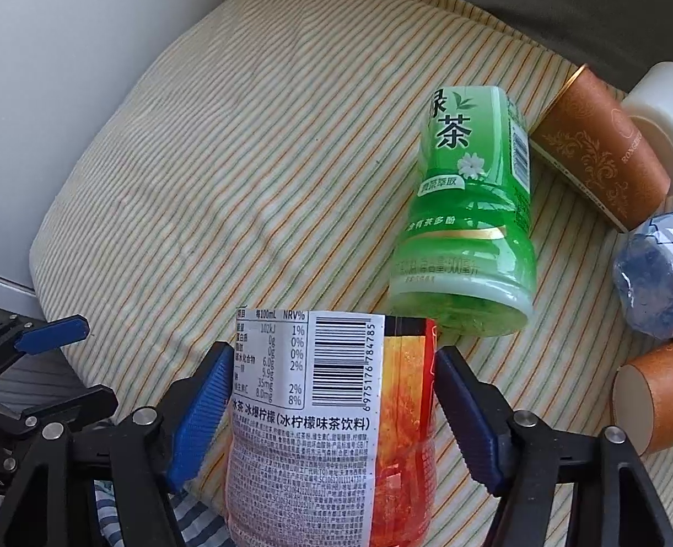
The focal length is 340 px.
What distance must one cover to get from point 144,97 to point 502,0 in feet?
1.252

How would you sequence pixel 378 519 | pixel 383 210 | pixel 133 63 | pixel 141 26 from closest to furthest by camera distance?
pixel 378 519, pixel 383 210, pixel 141 26, pixel 133 63

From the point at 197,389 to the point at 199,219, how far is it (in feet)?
0.519

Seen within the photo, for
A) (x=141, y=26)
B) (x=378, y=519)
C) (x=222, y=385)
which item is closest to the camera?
(x=378, y=519)

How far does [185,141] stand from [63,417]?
0.726ft

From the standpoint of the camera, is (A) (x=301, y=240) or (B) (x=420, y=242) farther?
(A) (x=301, y=240)

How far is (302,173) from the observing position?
0.214m

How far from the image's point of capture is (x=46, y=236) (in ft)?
0.859

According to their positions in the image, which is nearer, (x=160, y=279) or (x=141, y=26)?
(x=160, y=279)

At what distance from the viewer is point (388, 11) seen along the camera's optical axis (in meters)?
0.248

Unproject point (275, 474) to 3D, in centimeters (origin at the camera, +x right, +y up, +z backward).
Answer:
(-1.7, -5.7, -8.2)

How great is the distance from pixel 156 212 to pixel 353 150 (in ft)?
0.503

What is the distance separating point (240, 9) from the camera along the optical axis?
0.968 ft

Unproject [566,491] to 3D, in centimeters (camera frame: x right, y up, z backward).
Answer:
(12.7, -12.1, -12.5)

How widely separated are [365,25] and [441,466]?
1.118 ft

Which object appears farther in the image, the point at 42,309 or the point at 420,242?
the point at 42,309

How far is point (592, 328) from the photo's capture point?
0.150m

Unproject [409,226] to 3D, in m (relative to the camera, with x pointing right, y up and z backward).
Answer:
(0.031, 0.020, -0.142)

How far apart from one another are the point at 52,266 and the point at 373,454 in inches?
13.14

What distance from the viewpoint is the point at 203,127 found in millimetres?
243

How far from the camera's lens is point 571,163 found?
0.143 metres

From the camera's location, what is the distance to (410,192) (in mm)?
195

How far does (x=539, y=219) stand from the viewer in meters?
0.174
